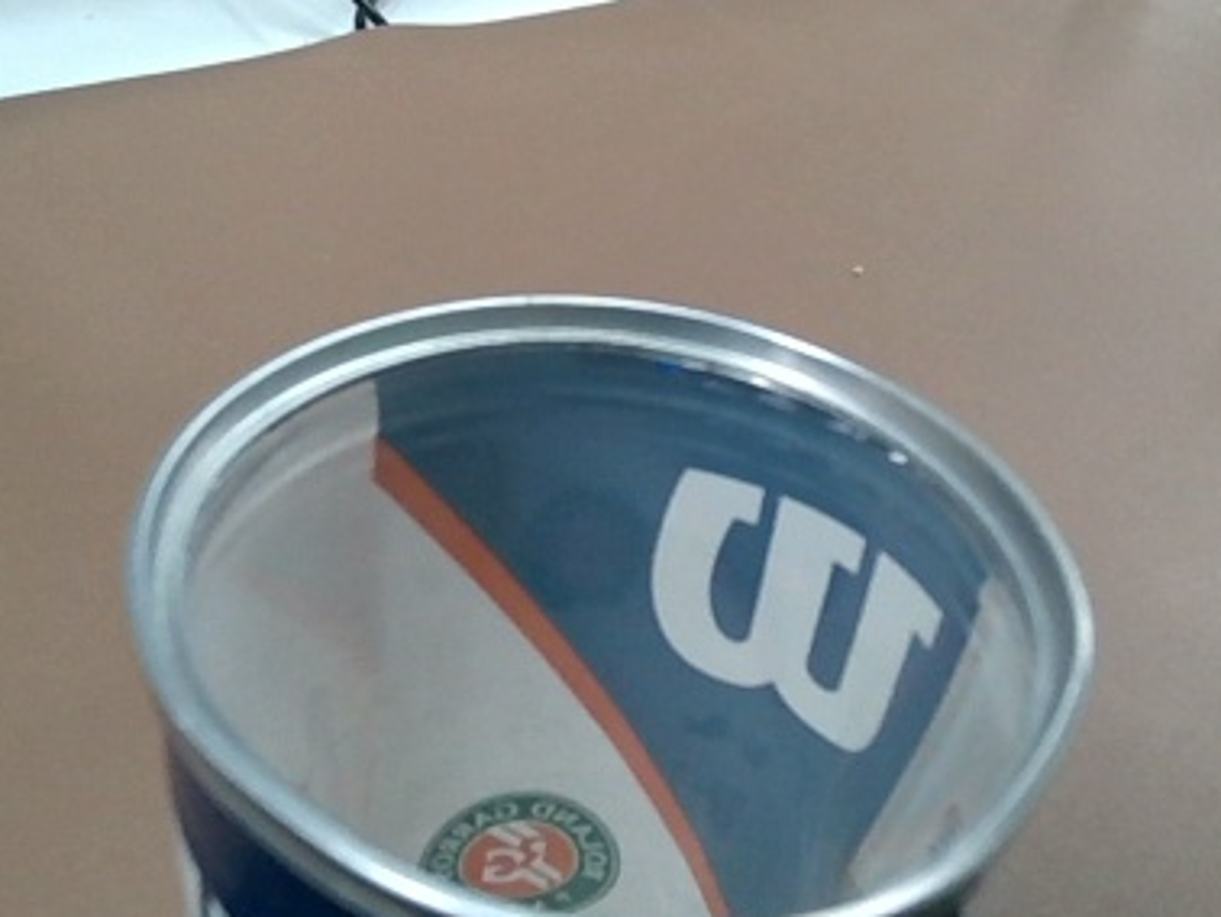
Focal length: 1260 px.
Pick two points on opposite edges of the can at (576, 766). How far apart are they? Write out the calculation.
Physical size ≈ 7.6 cm
Edge pixels: (169, 766), (1048, 766)
Apparent size = 1048 − 169 = 879 px
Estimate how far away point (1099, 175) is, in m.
0.658
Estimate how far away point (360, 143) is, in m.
0.550
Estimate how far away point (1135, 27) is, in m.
0.843
